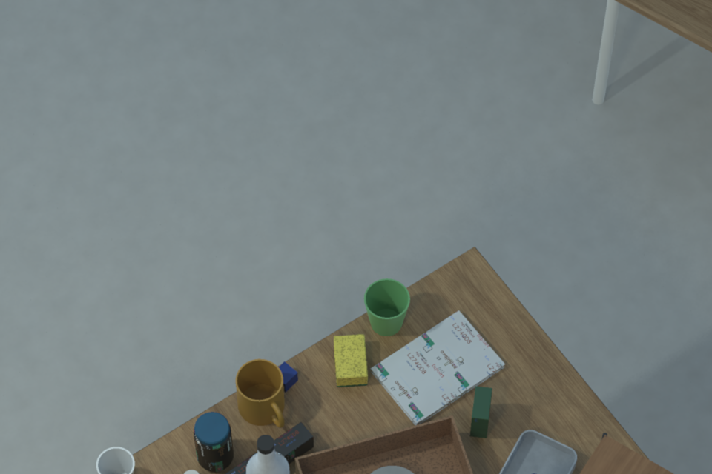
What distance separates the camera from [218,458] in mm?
4413

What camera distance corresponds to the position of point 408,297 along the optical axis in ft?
14.898

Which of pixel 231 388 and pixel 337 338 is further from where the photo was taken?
pixel 231 388

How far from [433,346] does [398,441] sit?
0.218 meters

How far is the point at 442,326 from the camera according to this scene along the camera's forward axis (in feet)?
15.098

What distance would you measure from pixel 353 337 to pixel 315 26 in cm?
144.4

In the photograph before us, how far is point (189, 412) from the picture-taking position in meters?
5.316

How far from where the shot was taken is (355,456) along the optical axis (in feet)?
14.640

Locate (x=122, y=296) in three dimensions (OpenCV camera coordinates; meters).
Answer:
(-0.525, 0.134, 5.459)

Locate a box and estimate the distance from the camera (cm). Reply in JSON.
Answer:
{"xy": [480, 412], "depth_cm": 443.7}

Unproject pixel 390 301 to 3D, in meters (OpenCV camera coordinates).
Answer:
(0.066, 0.122, 4.610)

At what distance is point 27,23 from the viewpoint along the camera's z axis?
5828 mm

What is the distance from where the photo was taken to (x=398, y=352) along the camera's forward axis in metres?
4.575

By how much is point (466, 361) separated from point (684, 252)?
111.0 cm

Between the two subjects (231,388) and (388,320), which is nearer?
(388,320)

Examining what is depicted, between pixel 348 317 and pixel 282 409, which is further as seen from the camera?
pixel 348 317

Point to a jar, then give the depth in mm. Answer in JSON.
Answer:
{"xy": [213, 441], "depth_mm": 4361}

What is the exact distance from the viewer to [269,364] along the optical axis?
446.9 centimetres

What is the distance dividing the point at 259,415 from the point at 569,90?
1.581m
